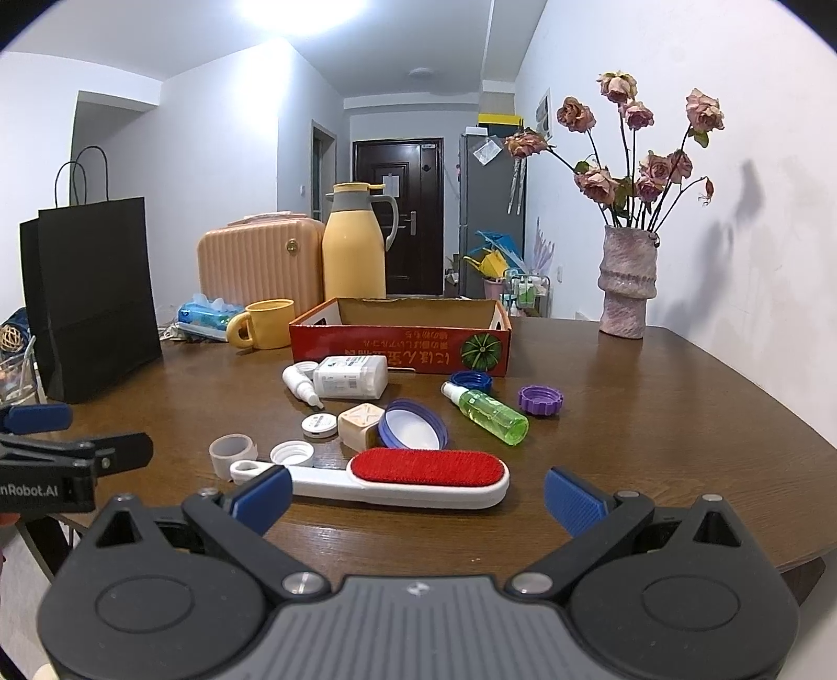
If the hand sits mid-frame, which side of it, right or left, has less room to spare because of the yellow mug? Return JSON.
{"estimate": "left"}
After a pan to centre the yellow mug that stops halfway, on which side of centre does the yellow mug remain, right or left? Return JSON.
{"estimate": "left"}
